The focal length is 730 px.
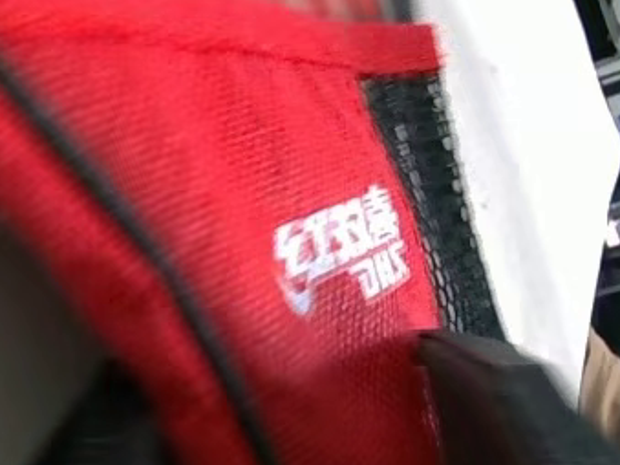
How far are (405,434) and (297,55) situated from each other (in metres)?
0.066

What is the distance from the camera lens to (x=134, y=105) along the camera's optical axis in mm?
80

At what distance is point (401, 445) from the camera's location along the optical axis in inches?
3.92

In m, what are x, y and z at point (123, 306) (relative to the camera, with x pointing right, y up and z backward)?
(-0.019, -0.007, -0.071)

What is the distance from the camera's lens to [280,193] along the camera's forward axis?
0.101m

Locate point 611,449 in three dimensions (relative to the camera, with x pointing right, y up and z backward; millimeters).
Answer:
(30, -22, -73)

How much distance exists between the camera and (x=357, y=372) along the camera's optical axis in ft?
0.321

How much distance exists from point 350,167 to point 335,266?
2.5cm

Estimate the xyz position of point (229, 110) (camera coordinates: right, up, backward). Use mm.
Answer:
(-11, 17, -100)

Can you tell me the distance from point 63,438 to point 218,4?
0.070 m

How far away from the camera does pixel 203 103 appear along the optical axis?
94 mm

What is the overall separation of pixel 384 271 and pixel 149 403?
55mm

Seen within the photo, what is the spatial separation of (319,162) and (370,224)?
0.045 ft

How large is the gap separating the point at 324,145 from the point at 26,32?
0.187ft

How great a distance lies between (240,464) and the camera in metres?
0.073

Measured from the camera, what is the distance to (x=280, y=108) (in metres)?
0.113

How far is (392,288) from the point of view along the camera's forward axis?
0.383ft

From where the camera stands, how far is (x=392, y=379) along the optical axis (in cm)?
10.4
